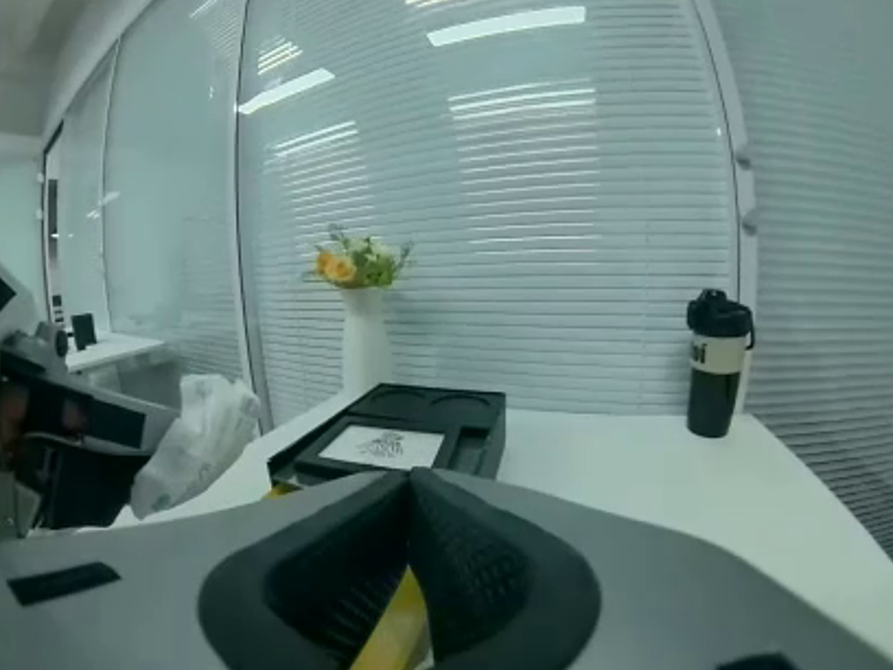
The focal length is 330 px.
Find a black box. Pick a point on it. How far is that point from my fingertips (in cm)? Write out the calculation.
Where the fingertips would meet: pixel (398, 459), depth ≈ 10.7 cm
Black box: pixel (397, 425), depth ≈ 37.1 cm
Forward = object depth - fingertip depth = 37.1 - 10.7 = 26.4 cm
Right of the fingertips ≈ -1.8 cm
Down from the fingertips ≈ 8.9 cm
Distance = sqrt(forward^2 + right^2 + down^2) = sqrt(26.4^2 + (-1.8)^2 + 8.9^2) = 27.9 cm
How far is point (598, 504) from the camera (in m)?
0.312
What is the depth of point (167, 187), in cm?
94.1
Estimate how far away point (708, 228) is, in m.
0.432
